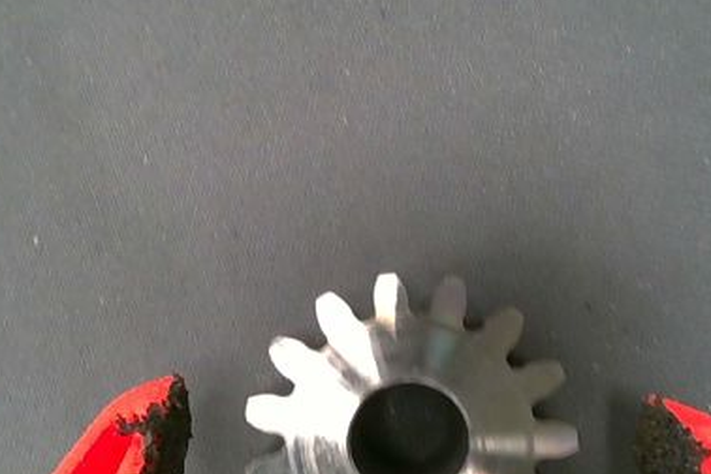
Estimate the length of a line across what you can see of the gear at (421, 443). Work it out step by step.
Actual size ~ 3.9 cm
Edges: (284, 443), (576, 443)
Apparent size = 576 - 284 = 292 px
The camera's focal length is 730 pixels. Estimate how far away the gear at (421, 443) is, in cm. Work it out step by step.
Depth = focal length * actual size / apparent size = 730 * 3.9 / 292 = 9.8 cm
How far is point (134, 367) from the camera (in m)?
0.118
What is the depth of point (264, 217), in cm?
12.0
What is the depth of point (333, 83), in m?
0.122
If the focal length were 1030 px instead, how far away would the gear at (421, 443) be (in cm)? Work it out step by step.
Depth = focal length * actual size / apparent size = 1030 * 3.9 / 292 = 13.8 cm
